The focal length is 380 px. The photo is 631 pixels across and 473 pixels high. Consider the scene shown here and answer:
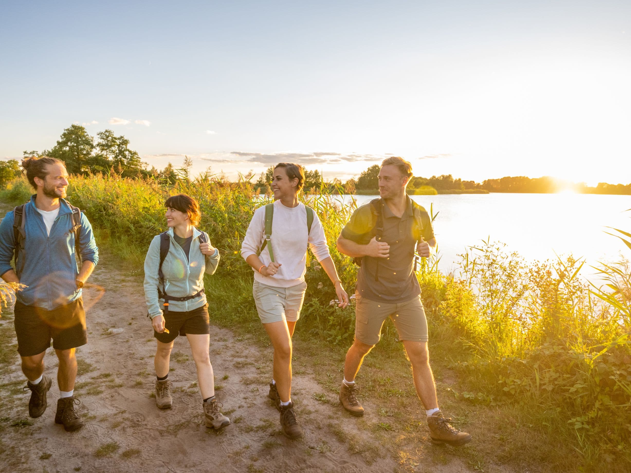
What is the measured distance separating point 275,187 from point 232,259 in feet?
15.4

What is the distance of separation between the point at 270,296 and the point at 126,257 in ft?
25.6

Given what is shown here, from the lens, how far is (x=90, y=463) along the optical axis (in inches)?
110

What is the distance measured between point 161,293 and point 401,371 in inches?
113

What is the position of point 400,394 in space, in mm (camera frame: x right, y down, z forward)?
(889, 1652, 3992)

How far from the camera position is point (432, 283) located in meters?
6.13

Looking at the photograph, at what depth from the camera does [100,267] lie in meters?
8.95

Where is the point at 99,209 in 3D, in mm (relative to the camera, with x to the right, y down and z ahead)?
(-8070, -1007, 13947)

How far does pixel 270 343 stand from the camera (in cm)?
518

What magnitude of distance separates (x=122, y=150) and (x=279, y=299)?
6510 cm

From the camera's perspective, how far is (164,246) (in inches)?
126

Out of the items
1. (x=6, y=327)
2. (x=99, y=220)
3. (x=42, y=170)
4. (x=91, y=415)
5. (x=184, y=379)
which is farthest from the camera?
(x=99, y=220)

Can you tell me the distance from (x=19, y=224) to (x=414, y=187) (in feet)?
11.6

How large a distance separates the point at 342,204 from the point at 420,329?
3905mm

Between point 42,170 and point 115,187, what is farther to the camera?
point 115,187

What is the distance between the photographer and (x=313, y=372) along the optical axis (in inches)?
176

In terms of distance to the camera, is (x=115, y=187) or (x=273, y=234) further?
(x=115, y=187)

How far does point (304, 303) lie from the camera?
19.4 ft

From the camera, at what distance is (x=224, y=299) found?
660cm

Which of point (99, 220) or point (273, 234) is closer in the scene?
point (273, 234)

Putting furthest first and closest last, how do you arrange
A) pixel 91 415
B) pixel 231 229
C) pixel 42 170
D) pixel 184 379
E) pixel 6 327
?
1. pixel 231 229
2. pixel 6 327
3. pixel 184 379
4. pixel 91 415
5. pixel 42 170

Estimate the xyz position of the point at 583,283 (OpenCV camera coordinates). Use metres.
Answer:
(2.99, 0.52, 4.30)

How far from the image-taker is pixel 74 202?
1679 centimetres
